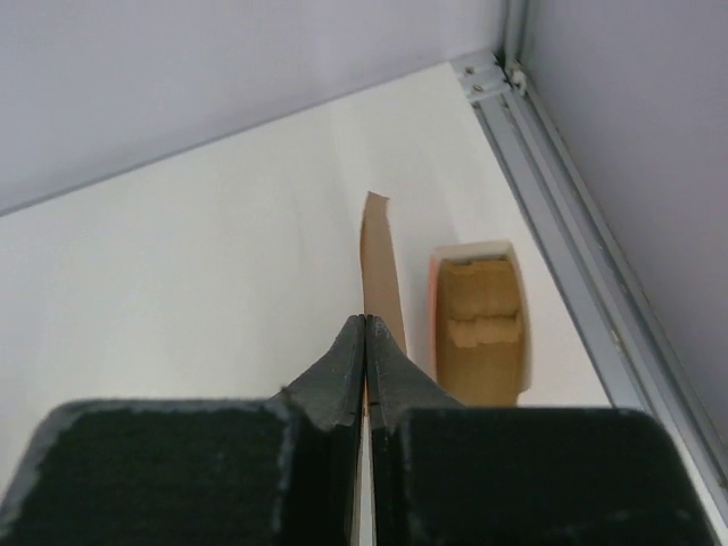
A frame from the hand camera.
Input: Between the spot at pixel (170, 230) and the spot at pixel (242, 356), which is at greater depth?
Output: the spot at pixel (170, 230)
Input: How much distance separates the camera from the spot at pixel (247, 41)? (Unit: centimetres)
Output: 44.4 cm
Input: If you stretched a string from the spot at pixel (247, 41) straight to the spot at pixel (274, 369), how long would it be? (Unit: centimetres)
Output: 32.7 cm
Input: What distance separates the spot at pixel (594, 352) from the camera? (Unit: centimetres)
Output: 39.3 cm
